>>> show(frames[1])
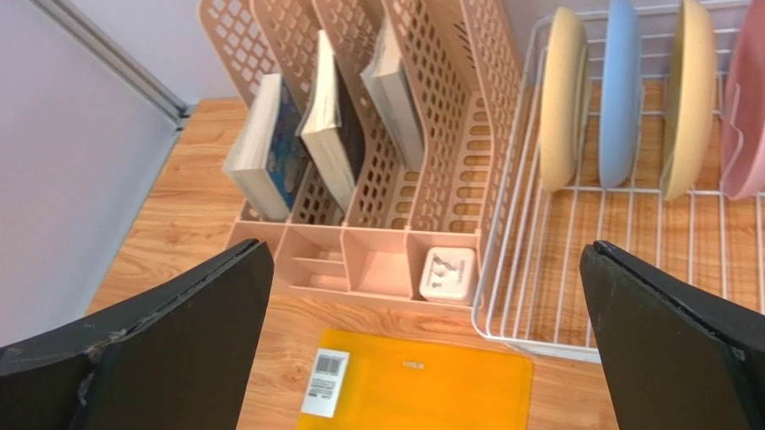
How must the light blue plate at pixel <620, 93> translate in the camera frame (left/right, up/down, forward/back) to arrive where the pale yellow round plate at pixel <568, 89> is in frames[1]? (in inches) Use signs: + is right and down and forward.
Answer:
(-1.2, -0.5, 2.2)
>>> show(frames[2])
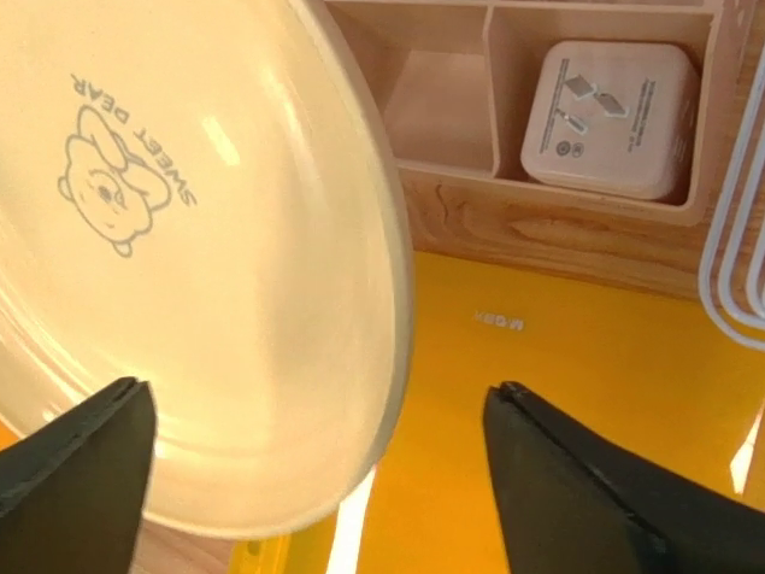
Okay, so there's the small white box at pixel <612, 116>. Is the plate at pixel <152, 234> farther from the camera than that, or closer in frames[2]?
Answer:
closer
